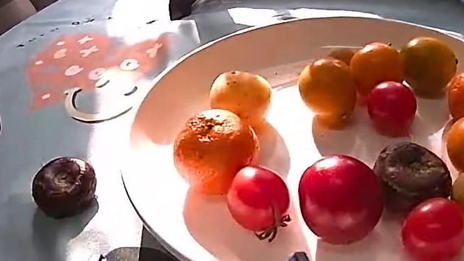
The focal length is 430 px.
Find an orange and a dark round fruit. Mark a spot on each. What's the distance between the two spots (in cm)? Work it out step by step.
Orange: pixel (216, 143), depth ≈ 21.1 cm
Dark round fruit: pixel (412, 174), depth ≈ 18.5 cm
Offset in the image plane ≈ 9.4 cm
Depth offset = 21.1 - 18.5 = 2.6 cm
Straight-line distance = sqrt(offset in the image plane^2 + depth offset^2) = sqrt(9.4^2 + 2.6^2) = 9.8 cm
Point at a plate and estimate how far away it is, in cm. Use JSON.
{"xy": [193, 224], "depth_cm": 21.3}
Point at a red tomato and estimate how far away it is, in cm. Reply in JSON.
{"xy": [435, 230], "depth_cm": 15.6}
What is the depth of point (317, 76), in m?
0.246
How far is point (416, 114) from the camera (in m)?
0.253
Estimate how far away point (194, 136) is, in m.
0.215
